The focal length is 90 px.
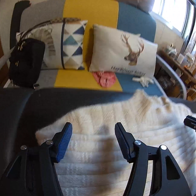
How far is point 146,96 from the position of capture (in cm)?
17.7

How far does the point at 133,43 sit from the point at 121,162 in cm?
62.3

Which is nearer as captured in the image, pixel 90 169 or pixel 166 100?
pixel 90 169

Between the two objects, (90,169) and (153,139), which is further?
(153,139)

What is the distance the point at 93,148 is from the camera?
99 millimetres

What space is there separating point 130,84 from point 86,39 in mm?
413

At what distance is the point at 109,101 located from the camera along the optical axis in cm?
18.1

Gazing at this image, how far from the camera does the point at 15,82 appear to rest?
37.6 cm

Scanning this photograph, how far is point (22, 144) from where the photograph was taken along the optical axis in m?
0.099

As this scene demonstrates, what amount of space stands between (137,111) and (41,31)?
616 millimetres

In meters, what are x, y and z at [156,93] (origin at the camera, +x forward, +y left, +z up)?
(0.575, -0.421, 0.037)

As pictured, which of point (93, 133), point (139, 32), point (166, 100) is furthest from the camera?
point (139, 32)

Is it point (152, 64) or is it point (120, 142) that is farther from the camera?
point (152, 64)

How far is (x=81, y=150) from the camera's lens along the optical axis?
0.094 metres

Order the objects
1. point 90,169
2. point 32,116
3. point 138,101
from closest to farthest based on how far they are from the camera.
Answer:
point 90,169 < point 32,116 < point 138,101

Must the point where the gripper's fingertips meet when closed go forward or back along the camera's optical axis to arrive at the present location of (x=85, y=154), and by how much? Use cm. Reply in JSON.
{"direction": "back", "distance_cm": 3.7}

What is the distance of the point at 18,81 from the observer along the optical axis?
0.372 m

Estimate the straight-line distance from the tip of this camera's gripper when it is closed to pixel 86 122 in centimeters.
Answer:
1.2

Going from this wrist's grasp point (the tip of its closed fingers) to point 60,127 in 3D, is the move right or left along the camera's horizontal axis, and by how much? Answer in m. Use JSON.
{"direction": "left", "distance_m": 0.043}

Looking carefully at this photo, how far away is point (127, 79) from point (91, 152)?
574mm

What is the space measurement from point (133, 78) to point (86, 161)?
63.5cm

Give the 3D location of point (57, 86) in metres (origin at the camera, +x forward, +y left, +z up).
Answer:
(0.451, 0.215, 0.061)

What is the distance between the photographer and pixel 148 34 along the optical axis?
0.559m

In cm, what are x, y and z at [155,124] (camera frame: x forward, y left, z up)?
(14.4, -10.9, -4.9)

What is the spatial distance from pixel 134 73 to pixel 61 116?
23.60 inches

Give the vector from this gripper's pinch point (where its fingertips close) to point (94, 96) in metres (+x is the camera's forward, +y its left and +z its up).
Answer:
(0.059, 0.000, 0.041)

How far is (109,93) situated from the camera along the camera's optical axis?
20.0 cm
